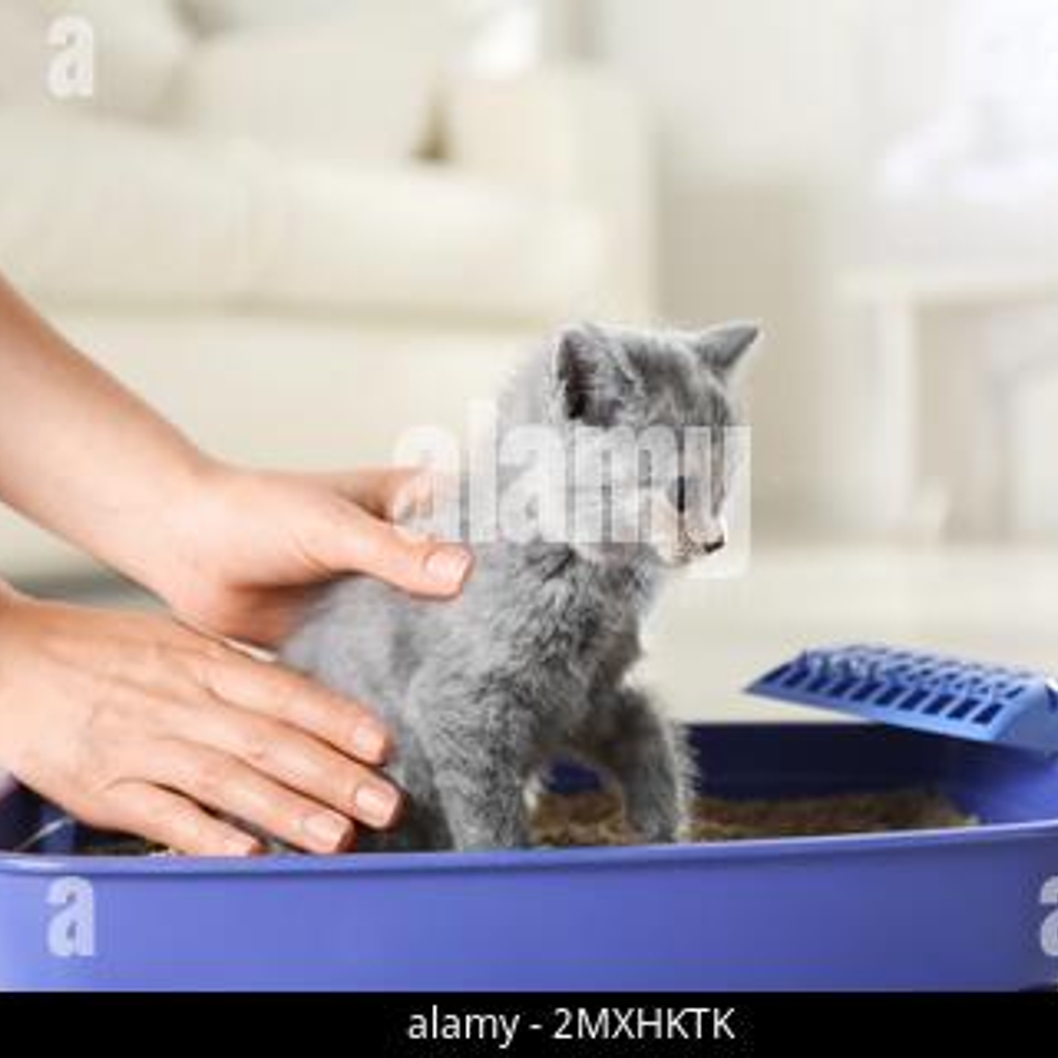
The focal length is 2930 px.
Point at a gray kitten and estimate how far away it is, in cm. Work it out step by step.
Pixel: (547, 603)
Opposite edges: (414, 848), (679, 332)
Span in pixels = sqrt((679 - 414)^2 + (848 - 332)^2) = 580 px
True span ≈ 20.9 cm
Distance from the camera = focal length * true span / span in pixels = 2930 * 20.9 / 580 = 105.6 cm
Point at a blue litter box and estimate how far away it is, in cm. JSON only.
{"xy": [583, 894], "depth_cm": 96.1}
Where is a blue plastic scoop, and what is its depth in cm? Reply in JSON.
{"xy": [980, 709], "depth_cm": 111.4}
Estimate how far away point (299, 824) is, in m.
1.059
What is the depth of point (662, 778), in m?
1.136
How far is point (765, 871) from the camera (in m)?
0.965
